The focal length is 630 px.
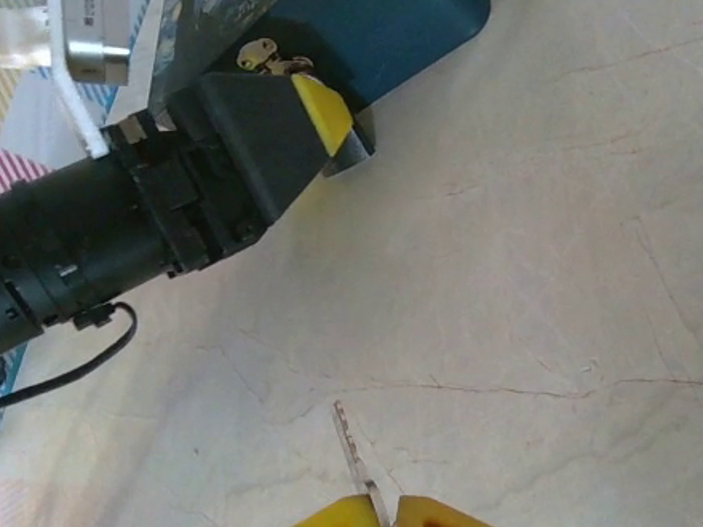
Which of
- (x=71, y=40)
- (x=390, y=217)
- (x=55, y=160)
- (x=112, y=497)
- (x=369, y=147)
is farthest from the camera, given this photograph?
(x=55, y=160)

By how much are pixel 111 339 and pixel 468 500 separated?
353 mm

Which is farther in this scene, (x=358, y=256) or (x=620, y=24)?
(x=358, y=256)

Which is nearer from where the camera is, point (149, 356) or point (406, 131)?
point (406, 131)

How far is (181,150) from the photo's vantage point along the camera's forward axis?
234 millimetres

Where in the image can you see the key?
(360, 470)

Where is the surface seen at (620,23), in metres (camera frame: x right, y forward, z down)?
(0.097, 0.226, -0.086)

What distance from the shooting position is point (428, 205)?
0.886 ft

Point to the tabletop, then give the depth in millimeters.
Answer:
(643, 233), 194 millimeters

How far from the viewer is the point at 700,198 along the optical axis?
7.22 inches

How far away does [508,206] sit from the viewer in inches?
9.34

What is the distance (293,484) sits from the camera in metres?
0.278

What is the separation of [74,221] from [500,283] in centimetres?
15.7

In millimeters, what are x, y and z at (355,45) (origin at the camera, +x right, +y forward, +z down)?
(2, 286, -97)

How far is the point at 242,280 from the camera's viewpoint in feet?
1.202

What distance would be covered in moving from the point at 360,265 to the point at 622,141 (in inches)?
4.99

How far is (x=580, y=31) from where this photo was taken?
238 mm

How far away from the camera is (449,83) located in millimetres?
285

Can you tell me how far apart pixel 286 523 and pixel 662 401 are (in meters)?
0.172
